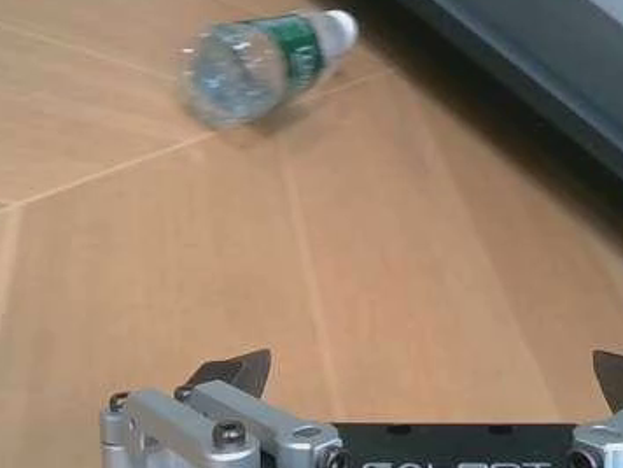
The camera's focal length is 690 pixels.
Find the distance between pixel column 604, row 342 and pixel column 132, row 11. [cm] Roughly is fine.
40 centimetres
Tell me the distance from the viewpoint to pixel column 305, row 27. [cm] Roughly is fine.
44 centimetres
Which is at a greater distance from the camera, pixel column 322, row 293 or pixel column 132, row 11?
Pixel column 132, row 11
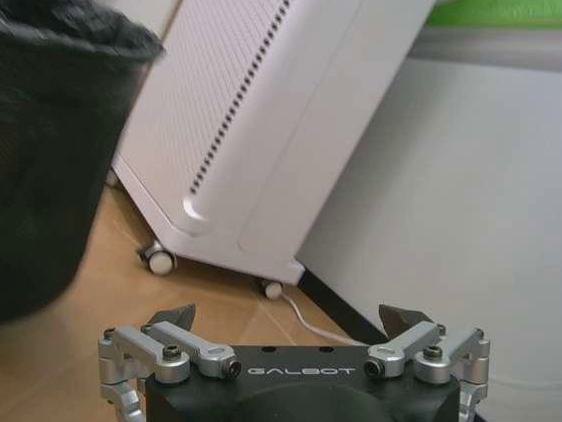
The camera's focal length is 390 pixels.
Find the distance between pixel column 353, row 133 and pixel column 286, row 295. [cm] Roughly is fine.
43 centimetres
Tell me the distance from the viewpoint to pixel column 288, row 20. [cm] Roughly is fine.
64 centimetres
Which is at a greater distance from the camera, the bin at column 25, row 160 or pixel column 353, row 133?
Pixel column 353, row 133
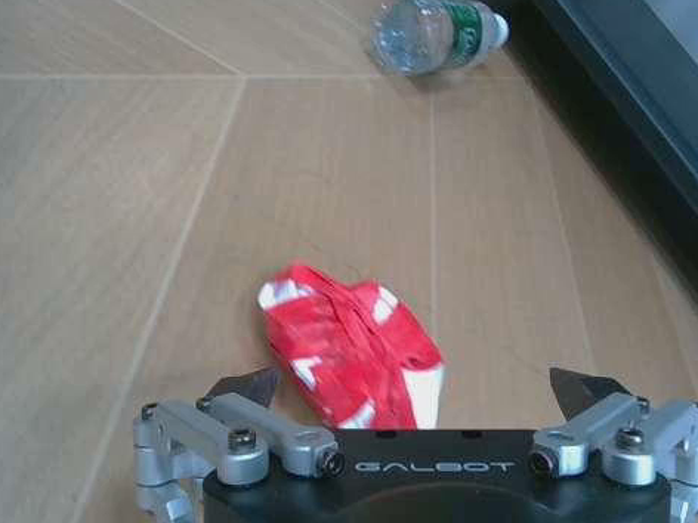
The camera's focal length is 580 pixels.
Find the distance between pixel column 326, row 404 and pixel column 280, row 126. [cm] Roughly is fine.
17 centimetres
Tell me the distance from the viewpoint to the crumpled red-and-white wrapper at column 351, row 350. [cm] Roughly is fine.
24 centimetres
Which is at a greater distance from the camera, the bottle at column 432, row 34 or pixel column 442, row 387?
The bottle at column 432, row 34
